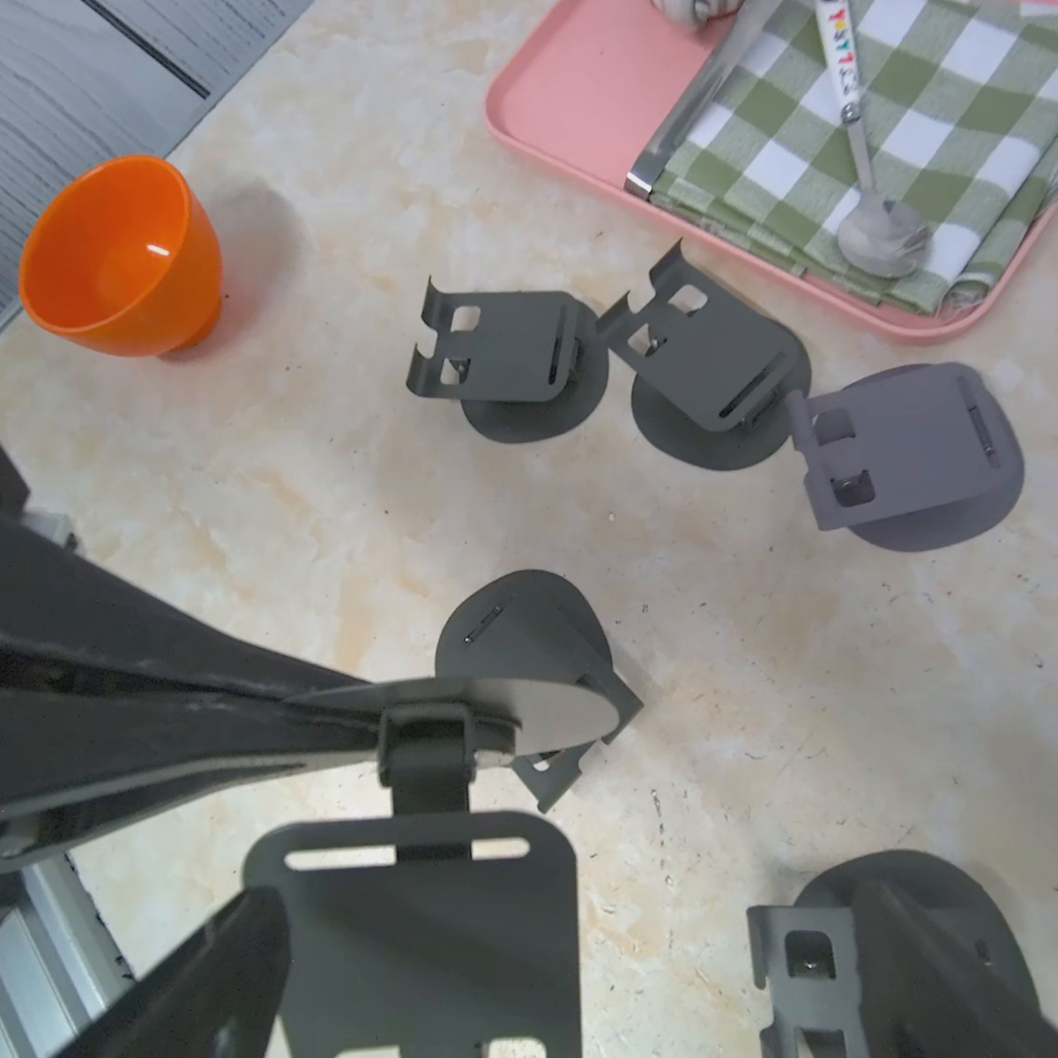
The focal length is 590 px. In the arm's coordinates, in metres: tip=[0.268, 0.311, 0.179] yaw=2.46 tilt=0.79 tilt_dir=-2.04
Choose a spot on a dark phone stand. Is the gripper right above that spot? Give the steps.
Dark phone stand: at (413, 915)
Going straight down, the gripper lands at: (583, 892)
Offset right in the image: about -0.029 m
Offset up in the image: about -0.003 m
Image right, in the arm's axes = (cos(yaw), sin(yaw)) = (cos(2.46), sin(2.46)) = (-0.777, 0.630)
Image up, in the arm's axes = (-sin(yaw), cos(yaw)) = (-0.630, -0.777)
Move = offset right * image right + offset up * image up = -0.029 * (-0.777, 0.630) + (-0.003) * (-0.630, -0.777) = (0.024, -0.016) m
Target = tip + move = (0.268, 0.311) + (0.024, -0.016) = (0.292, 0.295) m
Length of the move = sqrt(0.024^2 + (-0.016)^2) = 0.029 m
Lined up (within 0.02 m)? 0.029 >= 0.02, so no
